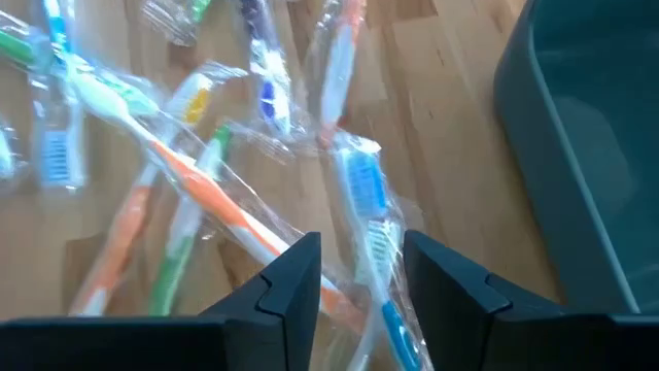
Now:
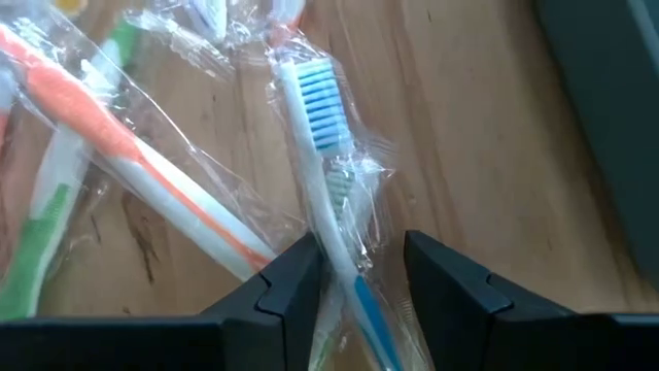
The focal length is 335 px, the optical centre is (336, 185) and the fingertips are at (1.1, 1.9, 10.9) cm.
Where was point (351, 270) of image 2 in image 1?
[384, 295]
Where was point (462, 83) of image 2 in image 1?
[456, 165]
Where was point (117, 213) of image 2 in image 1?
[218, 254]
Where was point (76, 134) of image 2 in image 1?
[196, 202]
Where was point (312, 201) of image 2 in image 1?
[359, 254]
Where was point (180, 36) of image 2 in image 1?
[259, 136]
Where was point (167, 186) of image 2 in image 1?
[262, 240]
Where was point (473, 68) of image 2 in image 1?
[463, 154]
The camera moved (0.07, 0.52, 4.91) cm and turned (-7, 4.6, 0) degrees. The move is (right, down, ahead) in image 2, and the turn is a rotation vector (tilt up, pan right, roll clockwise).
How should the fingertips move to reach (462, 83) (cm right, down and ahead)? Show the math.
In image 1: (456, 165)
Lens distortion: small
Corrected for the turn = (456, 165) rotated by (7, -4.6, 0) degrees = (428, 124)
Shift in y = 124 - 83 = 41 px
Pixels from centre = 124 - 185 = -61 px
Depth = (focal length * move down - pixels from centre * move ahead) / shift = (335 * 0.52 - (-61) * 4.91) / 41 = (174.2 - (-299.51)) / 41 = 473.71 / 41 = 11.6 cm
Right of the camera = (x - centre x) * depth / focal length = (462 - 336) * 11.6 / 335 = 4.4 cm
Down from the camera = (y - centre y) * depth / focal length = (83 - 185) * 11.6 / 335 = -3.5 cm
From the fingertips = (right, down, depth) - fingertips = (4.4, -3.5, 11.6) - (1.1, 1.9, 10.9) = (3.3, -5.4, 0.7) cm
Would closing now pinch that exact spot? no
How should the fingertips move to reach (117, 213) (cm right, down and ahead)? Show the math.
In image 1: (218, 254)
Lens distortion: small
Corrected for the turn = (218, 254) rotated by (7, -4.6, 0) degrees = (189, 214)
Shift in x = 189 - 117 = 72 px
Pixels from centre = 189 - 336 = -147 px
Depth = (focal length * move right - pixels from centre * move ahead) / shift = (335 * 0.07 - (-147) * 4.91) / 72 = (23.45 - (-721.77)) / 72 = 745.22 / 72 = 10.4 cm
Right of the camera = (x - centre x) * depth / focal length = (117 - 336) * 10.4 / 335 = -6.8 cm
Down from the camera = (y - centre y) * depth / focal length = (213 - 185) * 10.4 / 335 = 0.9 cm
From the fingertips = (right, down, depth) - fingertips = (-6.8, 0.9, 10.4) - (1.1, 1.9, 10.9) = (-7.9, -1.0, -0.5) cm
Would closing now pinch that exact spot? no
